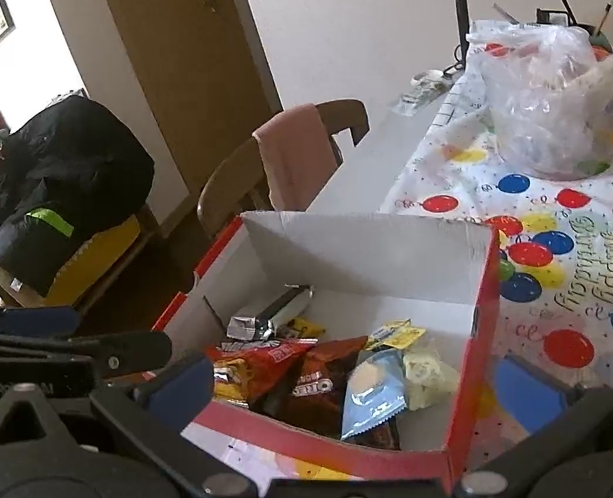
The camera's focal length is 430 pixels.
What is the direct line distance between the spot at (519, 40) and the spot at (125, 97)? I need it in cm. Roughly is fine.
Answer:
189
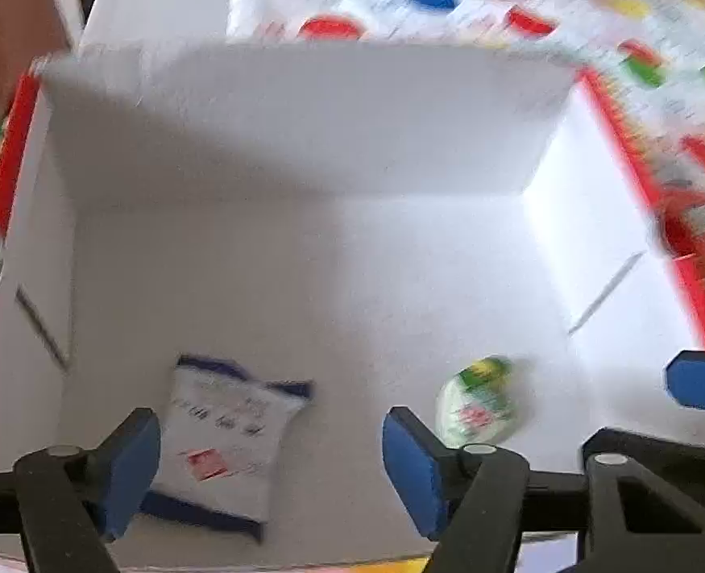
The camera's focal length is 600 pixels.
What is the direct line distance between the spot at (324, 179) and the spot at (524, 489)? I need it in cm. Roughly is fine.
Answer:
27
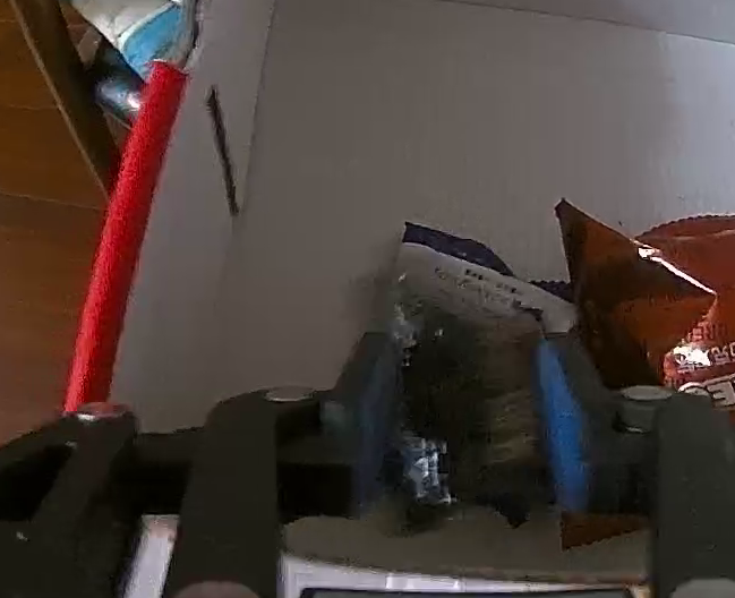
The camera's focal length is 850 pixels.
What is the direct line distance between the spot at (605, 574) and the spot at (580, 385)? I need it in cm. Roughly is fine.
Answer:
14
